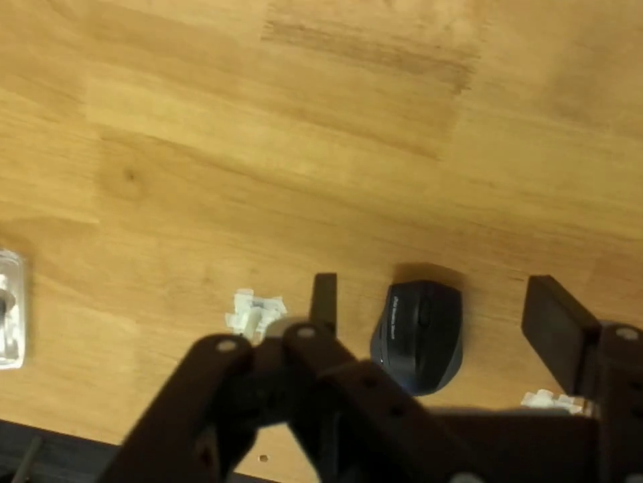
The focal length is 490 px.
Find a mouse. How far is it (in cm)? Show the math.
Location: (420, 335)
Opposite edges: (372, 337), (462, 338)
Apparent span = √((462 − 372)² + (338 − 337)²) = 90 px
Physical span ≈ 6.7 cm
Distance from the camera = focal length × physical span ÷ apparent span = 490 × 6.7 ÷ 90 = 36.5 cm
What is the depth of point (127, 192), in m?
0.357
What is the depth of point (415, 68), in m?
0.312
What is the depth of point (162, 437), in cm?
8.6
